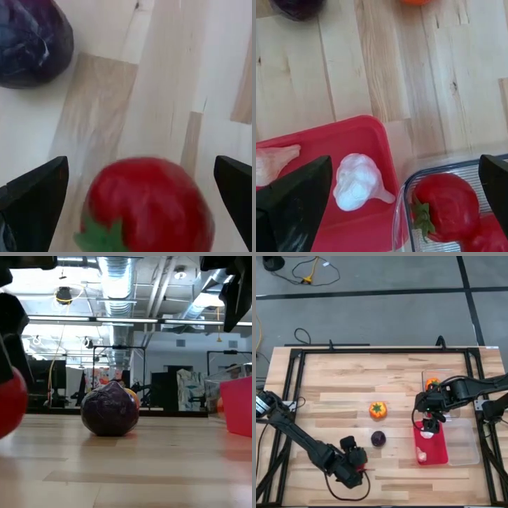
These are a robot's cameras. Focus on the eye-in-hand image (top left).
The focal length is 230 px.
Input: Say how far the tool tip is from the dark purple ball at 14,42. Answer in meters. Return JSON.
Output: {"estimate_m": 0.095}
